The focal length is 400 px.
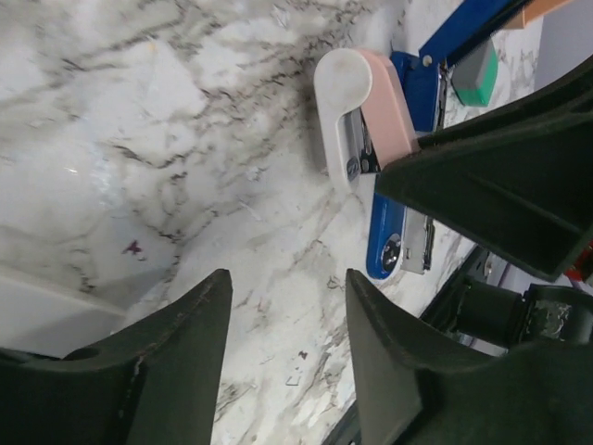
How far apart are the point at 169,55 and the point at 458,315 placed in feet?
1.317

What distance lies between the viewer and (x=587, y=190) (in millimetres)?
141

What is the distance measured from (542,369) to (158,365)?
6.3 cm

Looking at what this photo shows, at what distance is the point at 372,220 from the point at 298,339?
0.307ft

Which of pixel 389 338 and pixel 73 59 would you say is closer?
pixel 389 338

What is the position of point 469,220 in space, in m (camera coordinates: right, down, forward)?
(0.073, -0.001, 0.167)

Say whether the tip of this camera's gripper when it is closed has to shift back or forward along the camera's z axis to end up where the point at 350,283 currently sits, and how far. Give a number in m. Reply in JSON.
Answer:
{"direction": "back", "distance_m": 0.019}

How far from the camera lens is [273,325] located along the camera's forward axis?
8.48 inches

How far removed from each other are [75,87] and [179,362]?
0.088m

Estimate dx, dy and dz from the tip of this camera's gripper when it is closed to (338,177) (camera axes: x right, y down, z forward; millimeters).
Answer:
(24, -42, 44)

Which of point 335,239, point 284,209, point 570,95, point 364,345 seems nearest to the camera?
point 364,345

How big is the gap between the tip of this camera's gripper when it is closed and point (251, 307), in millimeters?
58

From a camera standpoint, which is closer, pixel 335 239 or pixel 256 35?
pixel 256 35

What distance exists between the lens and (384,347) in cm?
7.9

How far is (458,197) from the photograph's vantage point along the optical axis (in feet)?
0.540

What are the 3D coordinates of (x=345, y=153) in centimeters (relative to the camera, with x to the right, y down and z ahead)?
(2.3, -3.2, 18.8)

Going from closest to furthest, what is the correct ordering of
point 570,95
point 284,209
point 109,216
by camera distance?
point 109,216 → point 570,95 → point 284,209

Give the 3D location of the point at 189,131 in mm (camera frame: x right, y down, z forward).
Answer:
(-40, -34, 152)

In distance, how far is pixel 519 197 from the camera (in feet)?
0.497

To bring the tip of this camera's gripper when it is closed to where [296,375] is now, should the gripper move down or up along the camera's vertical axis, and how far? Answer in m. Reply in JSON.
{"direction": "down", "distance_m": 0.072}

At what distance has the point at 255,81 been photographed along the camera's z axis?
17.0cm

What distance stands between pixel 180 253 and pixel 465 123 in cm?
13.8

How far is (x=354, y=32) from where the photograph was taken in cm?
21.5

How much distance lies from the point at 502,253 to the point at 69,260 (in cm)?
16.1

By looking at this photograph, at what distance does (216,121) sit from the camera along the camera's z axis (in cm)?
16.0

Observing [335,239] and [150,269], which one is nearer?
[150,269]

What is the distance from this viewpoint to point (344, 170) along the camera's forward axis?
0.190 metres
